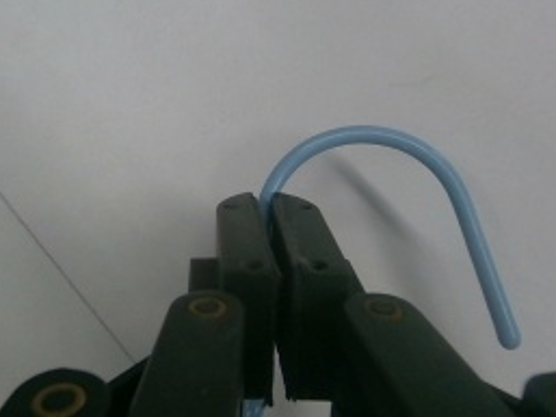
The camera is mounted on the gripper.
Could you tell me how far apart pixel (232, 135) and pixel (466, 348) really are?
roughly 8.5 cm
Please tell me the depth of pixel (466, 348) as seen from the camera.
13.2 cm.
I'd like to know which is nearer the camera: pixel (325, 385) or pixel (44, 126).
Pixel (325, 385), by the look of it.
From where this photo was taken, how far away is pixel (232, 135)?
13.0 cm from the camera.
